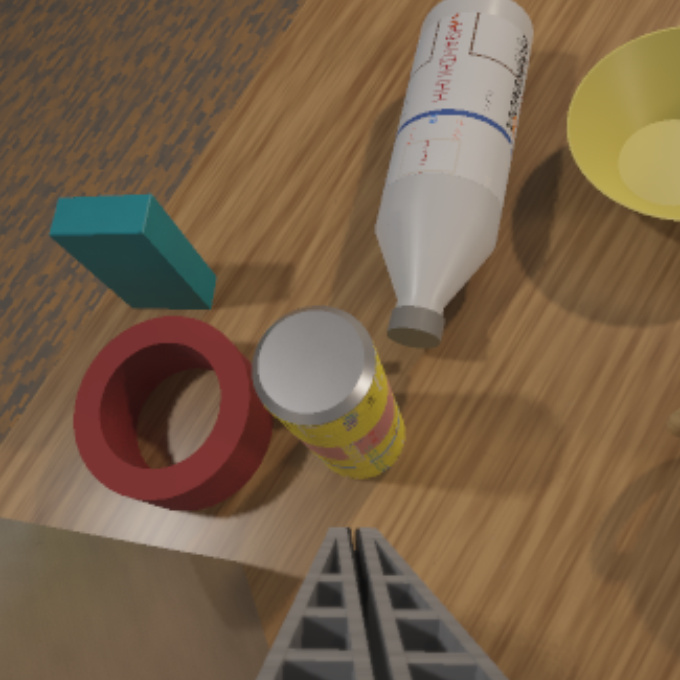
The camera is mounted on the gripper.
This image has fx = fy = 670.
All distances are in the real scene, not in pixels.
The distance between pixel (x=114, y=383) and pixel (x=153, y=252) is 85 mm.
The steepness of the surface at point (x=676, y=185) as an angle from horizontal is 0°.
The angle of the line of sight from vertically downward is 24°.
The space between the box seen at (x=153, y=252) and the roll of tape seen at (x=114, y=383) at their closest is 25 mm.
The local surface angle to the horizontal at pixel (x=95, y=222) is 2°.
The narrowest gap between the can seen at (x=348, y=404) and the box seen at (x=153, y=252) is 109 mm.
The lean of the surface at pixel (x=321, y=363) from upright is 90°.
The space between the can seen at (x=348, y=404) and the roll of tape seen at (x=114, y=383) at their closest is 28 mm.
